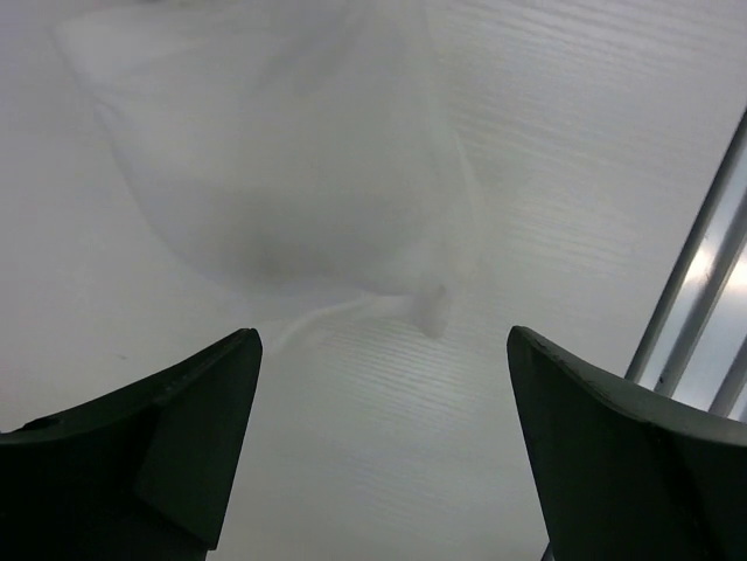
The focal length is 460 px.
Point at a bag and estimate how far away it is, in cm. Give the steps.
Location: (288, 152)
Opposite edges: (123, 172), (468, 164)
Size in the image = √((468 - 123)² + (172 - 164)²) = 345 px
Actual size ≈ 17.9 cm
Depth = focal length × actual size / size in the image = 460 × 17.9 / 345 = 23.9 cm
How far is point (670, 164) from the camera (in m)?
0.208
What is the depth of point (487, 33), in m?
0.203
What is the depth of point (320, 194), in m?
0.230
